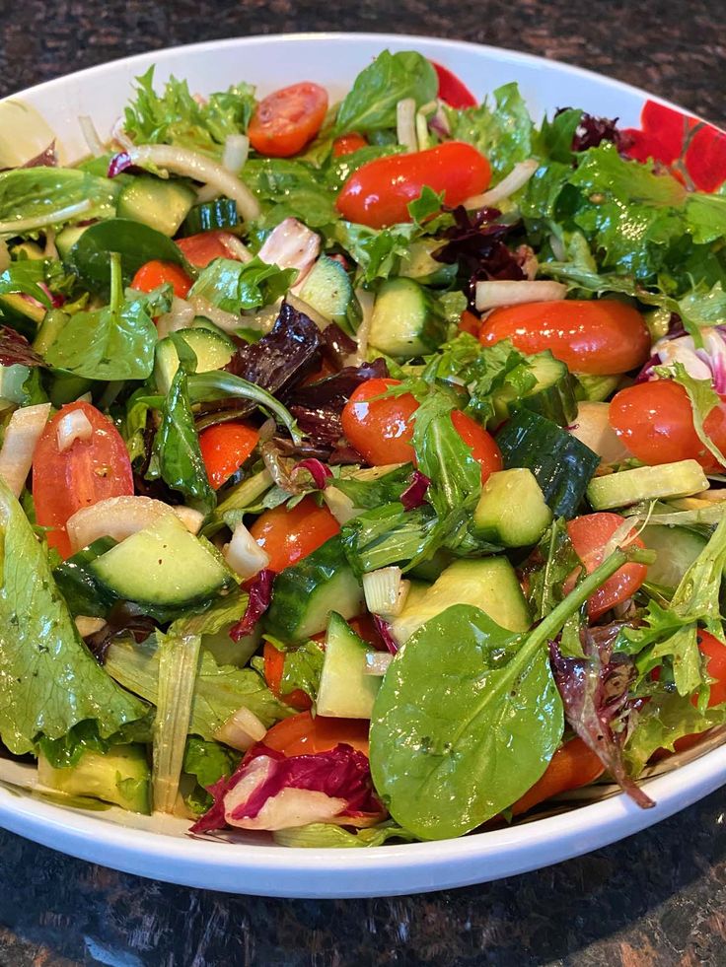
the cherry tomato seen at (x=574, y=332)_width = 1.7 cm.
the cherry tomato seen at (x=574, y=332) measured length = 4.0 cm.
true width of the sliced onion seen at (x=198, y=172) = 0.6 cm.
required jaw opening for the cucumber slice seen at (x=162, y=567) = 1.8 cm.
